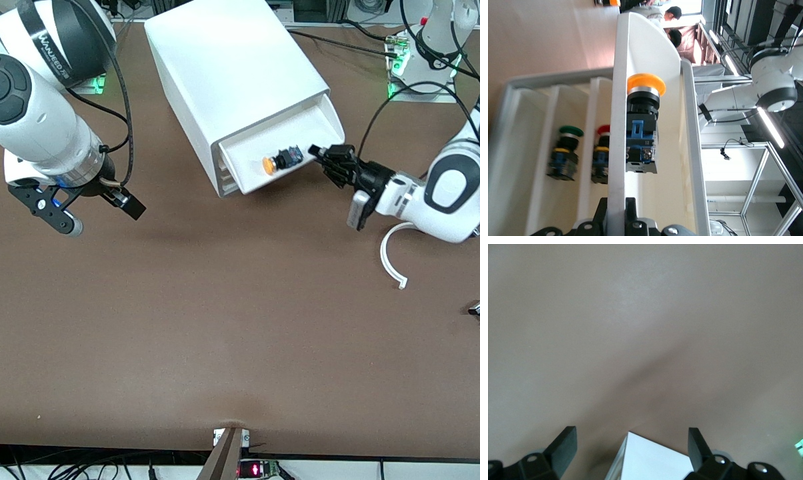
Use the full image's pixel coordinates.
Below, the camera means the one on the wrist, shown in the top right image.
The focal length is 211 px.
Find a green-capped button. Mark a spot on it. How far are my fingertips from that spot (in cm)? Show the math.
Where the fingertips would meet: pixel (617, 209), depth ~ 16.4 cm
Green-capped button: pixel (565, 154), depth ~ 29.6 cm
Ahead = object depth - fingertip depth = 29.6 - 16.4 = 13.2 cm
Right of the fingertips ~ -8.3 cm
Down from the fingertips ~ -2.8 cm
Straight-line distance = sqrt(ahead**2 + right**2 + down**2) = sqrt(13.2**2 + (-8.3)**2 + (-2.8)**2) = 15.8 cm
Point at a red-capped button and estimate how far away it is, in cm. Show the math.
Pixel: (601, 158)
Edge pixels: (599, 183), (601, 125)
Size in the image = sqrt((601 - 599)**2 + (183 - 125)**2) = 58 px
Actual size ~ 8.0 cm
Depth = focal length * actual size / size in the image = 211 * 8.0 / 58 = 29.1 cm
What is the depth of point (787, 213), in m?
1.484
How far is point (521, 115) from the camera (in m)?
0.337
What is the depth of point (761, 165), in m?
1.892
